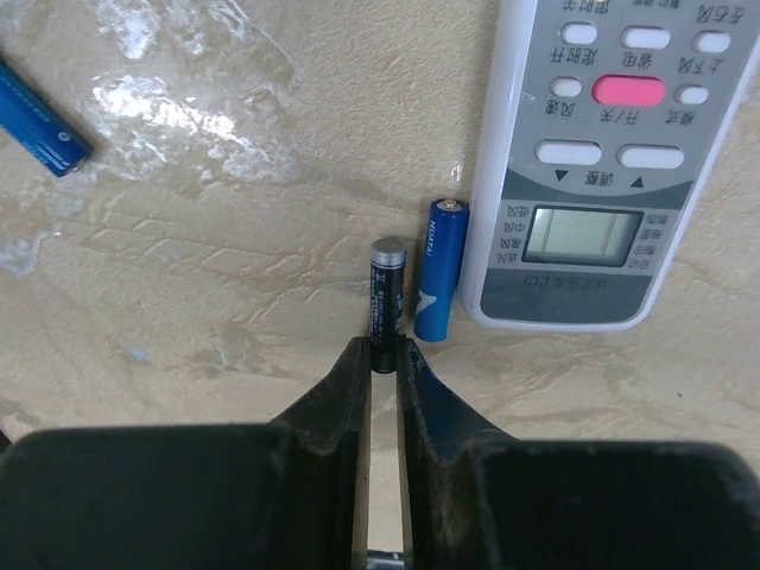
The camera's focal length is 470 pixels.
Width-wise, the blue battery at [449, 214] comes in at 1.1 centimeters.
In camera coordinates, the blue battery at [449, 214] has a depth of 12.1 centimeters.
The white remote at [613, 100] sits 9.6 centimeters from the camera.
